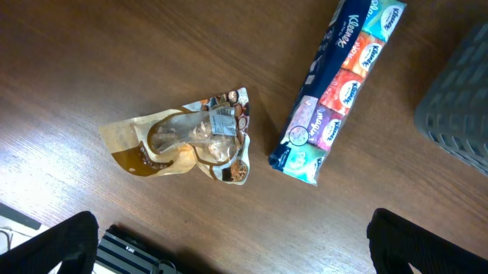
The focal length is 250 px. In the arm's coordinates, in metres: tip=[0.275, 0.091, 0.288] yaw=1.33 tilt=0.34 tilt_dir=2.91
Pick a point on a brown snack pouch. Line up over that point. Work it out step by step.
Brown snack pouch: pixel (192, 134)
Where the gripper would land: (244, 140)
Gap right in the image: about -0.075 m
Gap up in the image: about 0.008 m
Image right, in the arm's axes = (cos(yaw), sin(yaw)) = (cos(1.33), sin(1.33)) = (0.238, 0.971)
Image up, in the arm's axes = (-sin(yaw), cos(yaw)) = (-0.971, 0.238)
Move = gap right * image right + gap up * image up = -0.075 * (0.238, 0.971) + 0.008 * (-0.971, 0.238) = (-0.026, -0.071) m
Target = tip + move = (0.275, 0.091) + (-0.026, -0.071) = (0.249, 0.020) m
Distance to move = sqrt((-0.026)^2 + (-0.071)^2) = 0.076 m
Lined up to begin with (within 0.02 m)? 0.076 >= 0.02, so no
